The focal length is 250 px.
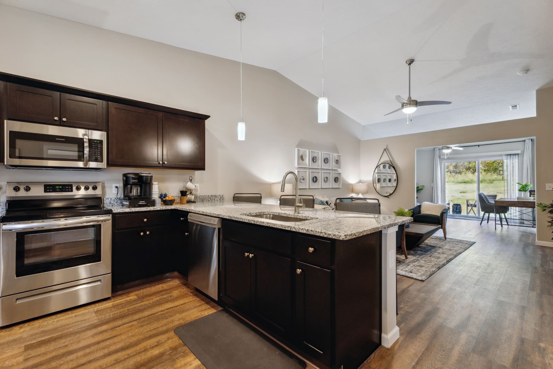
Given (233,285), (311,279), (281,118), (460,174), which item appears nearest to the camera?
(311,279)

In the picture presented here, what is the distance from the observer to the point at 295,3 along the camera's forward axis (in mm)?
2967

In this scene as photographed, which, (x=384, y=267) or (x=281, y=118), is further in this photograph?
(x=281, y=118)

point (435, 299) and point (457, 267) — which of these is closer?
point (435, 299)

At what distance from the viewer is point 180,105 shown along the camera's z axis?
12.5 ft

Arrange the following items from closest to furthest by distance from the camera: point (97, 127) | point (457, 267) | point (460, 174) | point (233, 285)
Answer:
point (233, 285) → point (97, 127) → point (457, 267) → point (460, 174)

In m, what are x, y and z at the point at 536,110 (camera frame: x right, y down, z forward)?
(5.18, -1.48, 4.94)

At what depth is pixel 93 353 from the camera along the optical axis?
5.80 ft

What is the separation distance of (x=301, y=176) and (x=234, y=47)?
9.78 feet

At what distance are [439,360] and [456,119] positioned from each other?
702 cm

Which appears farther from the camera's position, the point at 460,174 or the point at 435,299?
the point at 460,174

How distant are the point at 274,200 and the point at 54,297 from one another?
3650 mm

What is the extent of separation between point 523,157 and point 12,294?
11.7 meters

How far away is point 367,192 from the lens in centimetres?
749

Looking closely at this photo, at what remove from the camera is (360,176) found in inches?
307

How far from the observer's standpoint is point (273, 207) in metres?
2.90

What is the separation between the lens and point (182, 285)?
2.96 metres

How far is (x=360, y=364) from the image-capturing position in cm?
163

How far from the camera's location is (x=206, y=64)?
13.4 ft

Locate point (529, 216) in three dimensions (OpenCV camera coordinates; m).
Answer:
(7.67, 0.95, 7.49)

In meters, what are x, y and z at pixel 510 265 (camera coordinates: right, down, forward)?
(3.38, 1.18, 3.58)

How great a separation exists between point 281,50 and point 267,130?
1492mm

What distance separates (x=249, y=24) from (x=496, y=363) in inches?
165
